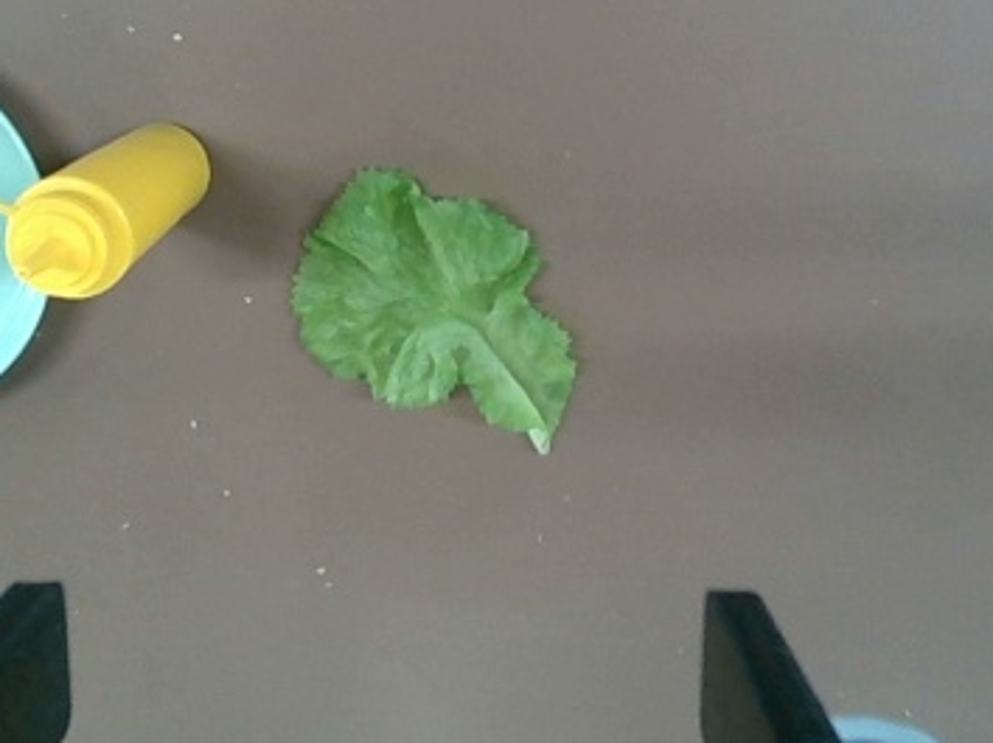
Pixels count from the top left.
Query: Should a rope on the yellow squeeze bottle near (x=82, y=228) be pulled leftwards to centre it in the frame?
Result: No.
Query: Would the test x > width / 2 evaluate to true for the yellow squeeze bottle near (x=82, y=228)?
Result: No.
